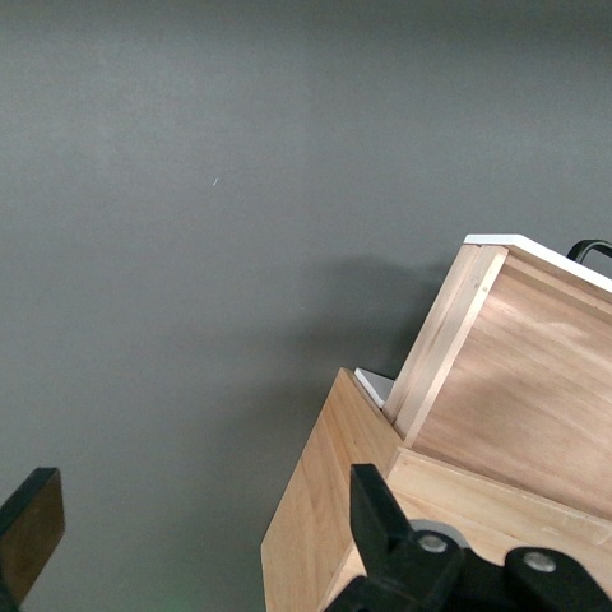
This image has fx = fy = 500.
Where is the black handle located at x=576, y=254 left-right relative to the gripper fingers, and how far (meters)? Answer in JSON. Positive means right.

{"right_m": 0.294}

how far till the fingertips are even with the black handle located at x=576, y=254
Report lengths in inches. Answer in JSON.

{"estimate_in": 10.1}

